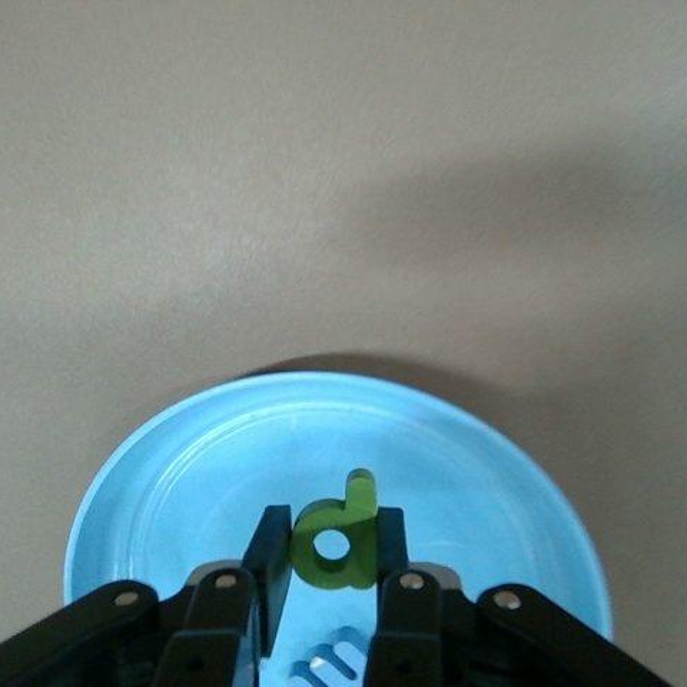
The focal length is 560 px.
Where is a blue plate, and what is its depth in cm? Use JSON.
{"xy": [176, 504], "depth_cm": 21.9}
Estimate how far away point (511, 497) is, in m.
0.197
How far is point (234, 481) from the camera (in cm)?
21.5
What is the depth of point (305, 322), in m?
0.202
